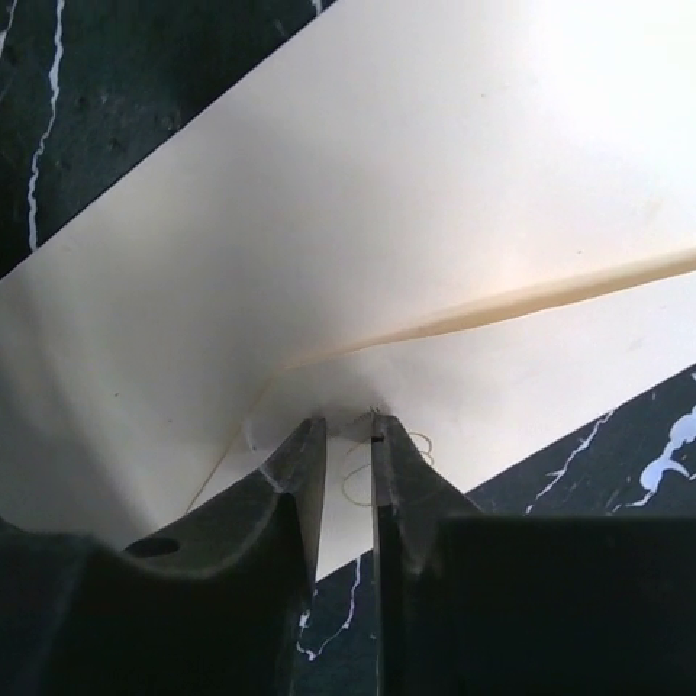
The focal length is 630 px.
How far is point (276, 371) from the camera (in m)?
0.144
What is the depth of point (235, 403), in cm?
14.7
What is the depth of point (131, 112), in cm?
11.8
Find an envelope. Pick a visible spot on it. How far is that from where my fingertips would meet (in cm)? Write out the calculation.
Where the fingertips would meet: pixel (344, 429), depth ≈ 14.9 cm
Envelope: pixel (464, 225), depth ≈ 13.3 cm
Forward = object depth − fingertip depth = 13.3 − 14.9 = -1.6 cm
Right of the fingertips ≈ 2.6 cm
Down from the fingertips ≈ -4.5 cm
Distance = √(forward² + right² + down²) = √((-1.6)² + 2.6² + (-4.5)²) = 5.4 cm
